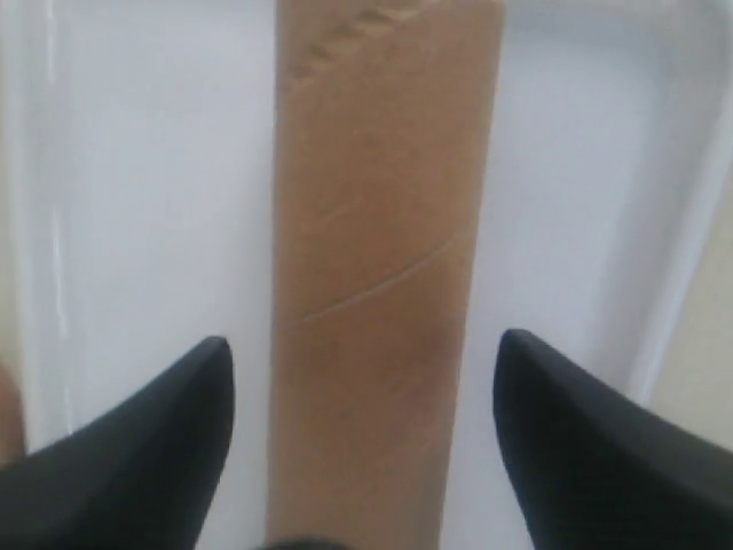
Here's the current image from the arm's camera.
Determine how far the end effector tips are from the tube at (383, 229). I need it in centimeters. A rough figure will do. 4 cm
